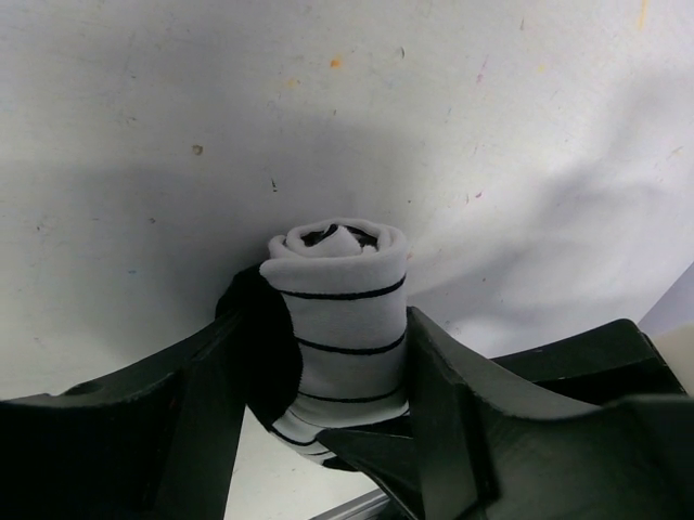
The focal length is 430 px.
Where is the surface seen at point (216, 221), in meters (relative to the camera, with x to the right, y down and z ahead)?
(-0.038, -0.012, 0.124)

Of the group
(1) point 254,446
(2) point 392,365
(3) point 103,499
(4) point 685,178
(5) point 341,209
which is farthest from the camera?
(4) point 685,178

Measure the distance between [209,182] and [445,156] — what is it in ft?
0.289

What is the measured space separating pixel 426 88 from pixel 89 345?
13.1 centimetres

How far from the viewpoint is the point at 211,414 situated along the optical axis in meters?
0.101

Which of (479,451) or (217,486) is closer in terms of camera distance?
(479,451)

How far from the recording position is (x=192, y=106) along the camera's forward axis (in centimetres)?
10.1

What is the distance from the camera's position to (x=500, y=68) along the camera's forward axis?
14.7 cm

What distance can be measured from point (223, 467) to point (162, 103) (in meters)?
0.092

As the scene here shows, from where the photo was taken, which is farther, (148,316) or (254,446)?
(254,446)

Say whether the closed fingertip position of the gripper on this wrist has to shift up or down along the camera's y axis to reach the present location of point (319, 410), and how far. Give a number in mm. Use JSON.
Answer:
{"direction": "down", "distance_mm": 27}

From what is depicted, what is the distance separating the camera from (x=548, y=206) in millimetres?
226

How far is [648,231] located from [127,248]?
1.258 ft

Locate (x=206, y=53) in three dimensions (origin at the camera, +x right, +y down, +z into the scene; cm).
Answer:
(-3.2, -4.8, 9.6)

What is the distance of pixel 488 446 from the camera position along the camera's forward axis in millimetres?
58

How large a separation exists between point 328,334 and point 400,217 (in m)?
0.067

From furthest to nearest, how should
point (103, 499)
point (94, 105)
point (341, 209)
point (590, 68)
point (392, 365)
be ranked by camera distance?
point (590, 68)
point (341, 209)
point (392, 365)
point (94, 105)
point (103, 499)

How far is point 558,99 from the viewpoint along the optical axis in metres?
0.174

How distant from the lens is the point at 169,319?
5.38 inches

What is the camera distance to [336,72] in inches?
4.55

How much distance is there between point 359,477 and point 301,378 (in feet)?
0.802

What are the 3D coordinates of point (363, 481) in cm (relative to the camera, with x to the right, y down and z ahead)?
(1.5, 17.8, 34.3)

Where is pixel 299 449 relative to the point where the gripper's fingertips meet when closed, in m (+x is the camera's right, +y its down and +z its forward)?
(-0.010, 0.049, 0.001)

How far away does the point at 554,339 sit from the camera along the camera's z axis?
386mm

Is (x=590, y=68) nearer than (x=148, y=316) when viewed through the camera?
No

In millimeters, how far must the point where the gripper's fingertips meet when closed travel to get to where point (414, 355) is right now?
40

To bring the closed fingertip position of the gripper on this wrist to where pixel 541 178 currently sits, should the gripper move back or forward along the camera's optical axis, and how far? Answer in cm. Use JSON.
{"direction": "forward", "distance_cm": 5.5}
